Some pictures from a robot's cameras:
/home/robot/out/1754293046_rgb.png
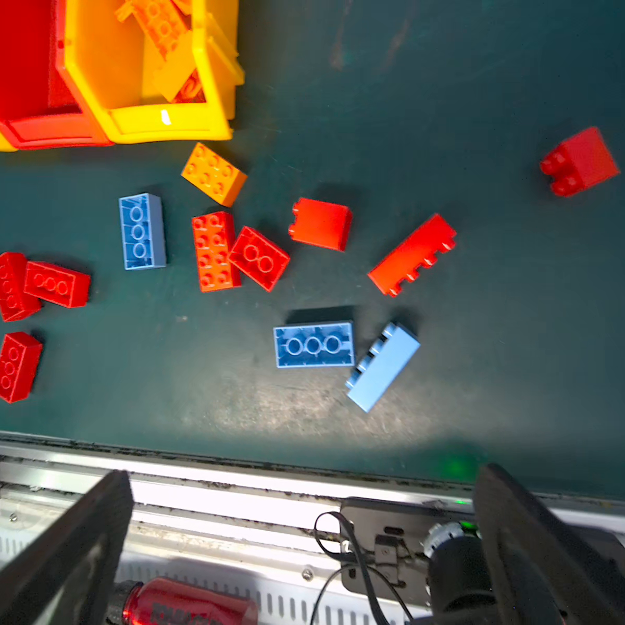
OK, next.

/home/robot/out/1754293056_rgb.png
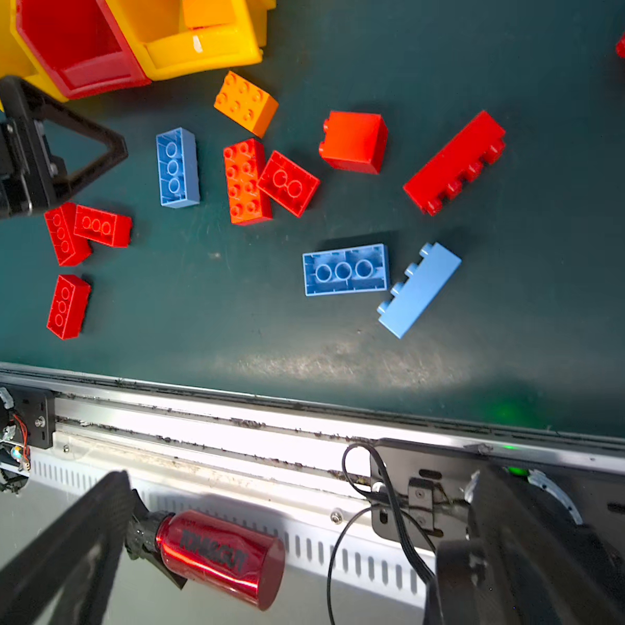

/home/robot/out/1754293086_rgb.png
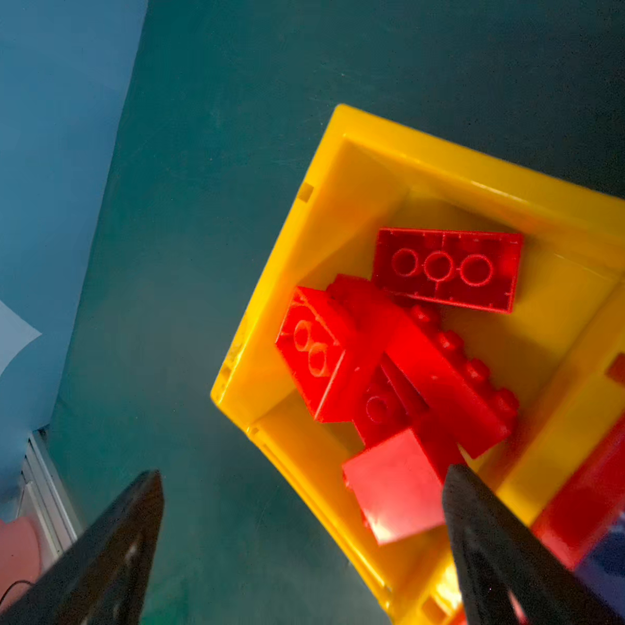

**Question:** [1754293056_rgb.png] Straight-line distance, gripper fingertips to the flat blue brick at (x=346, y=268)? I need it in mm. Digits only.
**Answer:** 192

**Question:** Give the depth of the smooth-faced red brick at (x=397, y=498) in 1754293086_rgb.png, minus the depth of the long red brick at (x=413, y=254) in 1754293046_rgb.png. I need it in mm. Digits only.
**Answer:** -120

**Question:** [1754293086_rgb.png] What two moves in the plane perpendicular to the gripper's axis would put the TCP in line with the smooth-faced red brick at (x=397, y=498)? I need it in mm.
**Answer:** 41 right, 34 down

